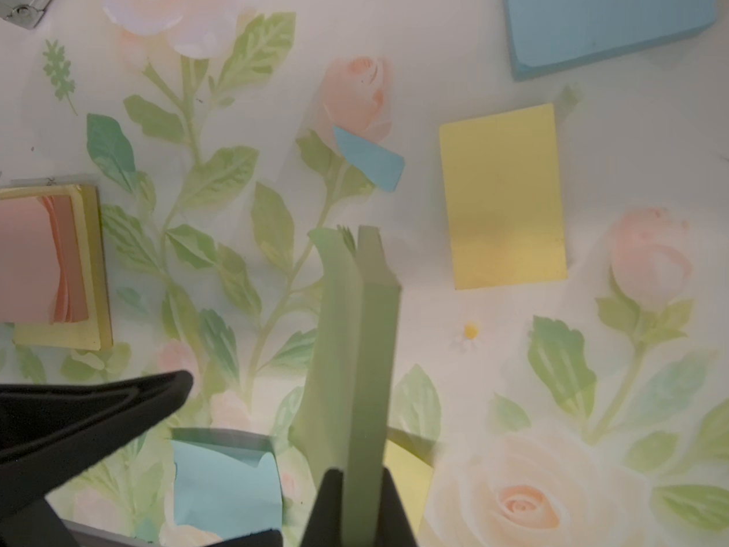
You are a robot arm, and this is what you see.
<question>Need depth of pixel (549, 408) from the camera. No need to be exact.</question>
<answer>0.21 metres</answer>
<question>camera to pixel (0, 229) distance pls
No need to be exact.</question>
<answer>0.25 metres</answer>
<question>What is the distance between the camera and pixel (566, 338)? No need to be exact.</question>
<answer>0.20 metres</answer>
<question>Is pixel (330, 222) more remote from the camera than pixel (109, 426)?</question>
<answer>yes</answer>
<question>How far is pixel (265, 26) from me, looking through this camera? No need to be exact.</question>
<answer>0.21 metres</answer>
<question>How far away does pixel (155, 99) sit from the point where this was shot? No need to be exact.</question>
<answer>0.24 metres</answer>
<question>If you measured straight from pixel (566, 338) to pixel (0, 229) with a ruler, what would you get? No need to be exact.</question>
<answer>0.35 metres</answer>
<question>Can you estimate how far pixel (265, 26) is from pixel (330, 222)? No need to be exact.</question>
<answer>0.11 metres</answer>
